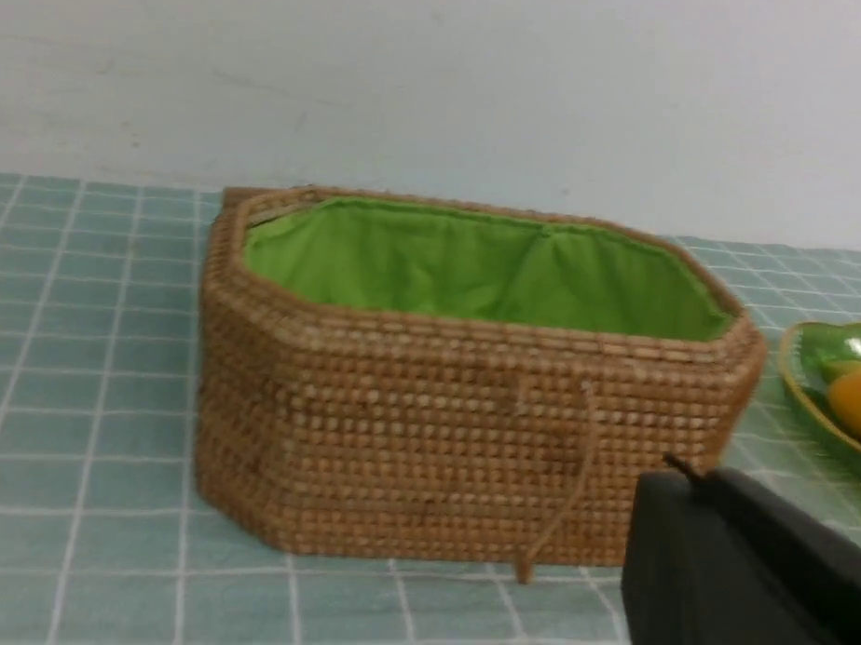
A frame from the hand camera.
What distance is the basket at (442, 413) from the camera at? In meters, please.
0.345 meters or so.
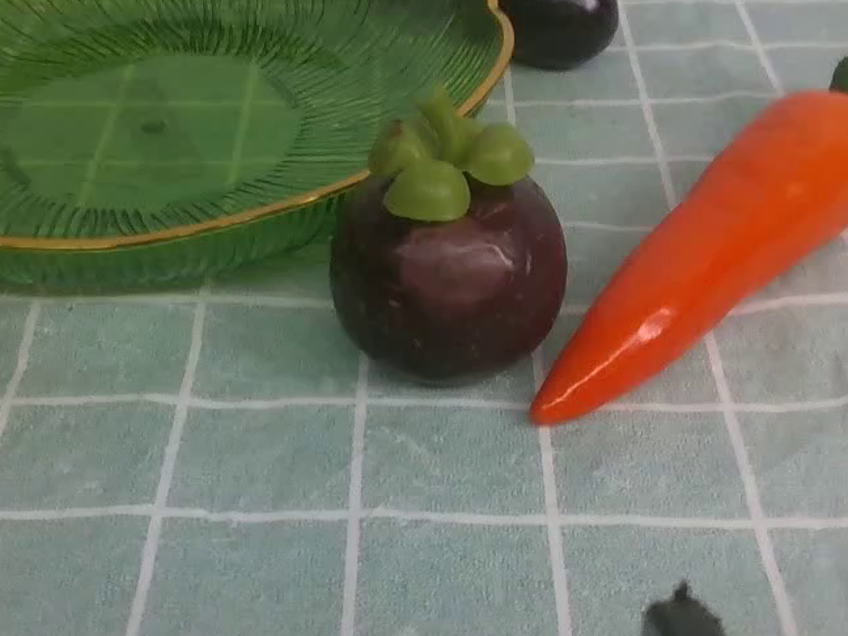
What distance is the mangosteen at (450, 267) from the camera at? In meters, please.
0.288 meters or so.
